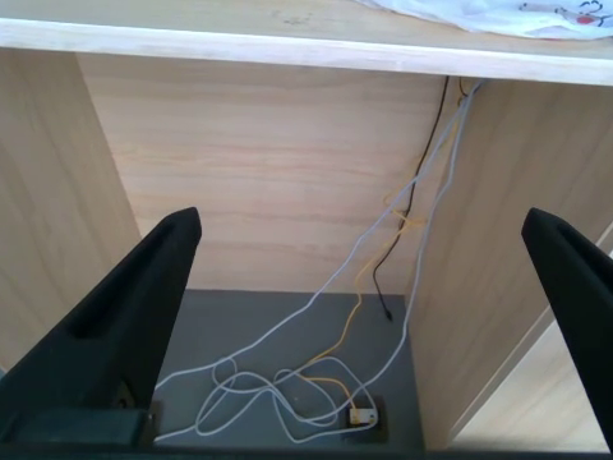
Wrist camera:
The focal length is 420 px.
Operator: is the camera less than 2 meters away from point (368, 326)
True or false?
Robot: true
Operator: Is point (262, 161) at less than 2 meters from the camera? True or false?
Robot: true
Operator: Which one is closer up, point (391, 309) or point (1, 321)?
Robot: point (1, 321)
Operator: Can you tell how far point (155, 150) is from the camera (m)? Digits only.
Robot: 0.99
